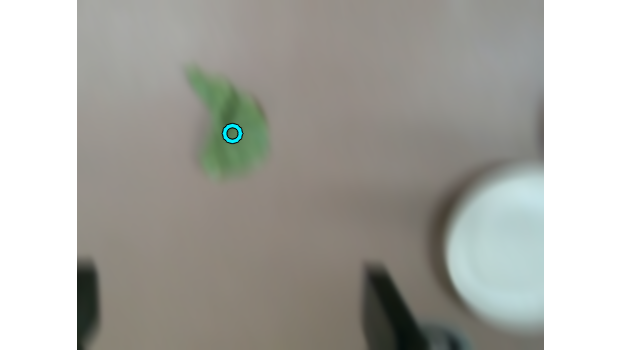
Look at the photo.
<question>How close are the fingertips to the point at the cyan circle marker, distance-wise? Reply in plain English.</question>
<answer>About 0.406 m from the point at the cyan circle marker.</answer>
